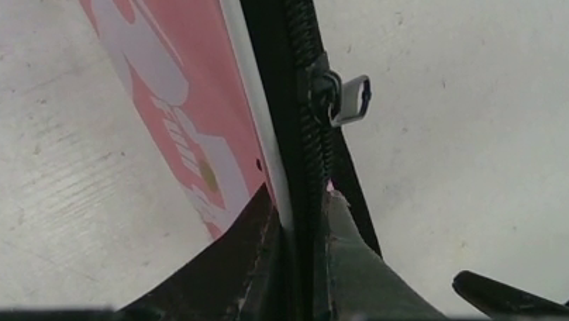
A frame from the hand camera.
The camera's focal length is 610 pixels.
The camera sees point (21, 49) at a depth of 272 millimetres.
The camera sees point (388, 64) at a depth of 351 millimetres.
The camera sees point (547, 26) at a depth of 393 millimetres.
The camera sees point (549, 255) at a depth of 456 millimetres.
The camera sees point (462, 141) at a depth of 390 millimetres.
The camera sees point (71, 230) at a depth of 303 millimetres.
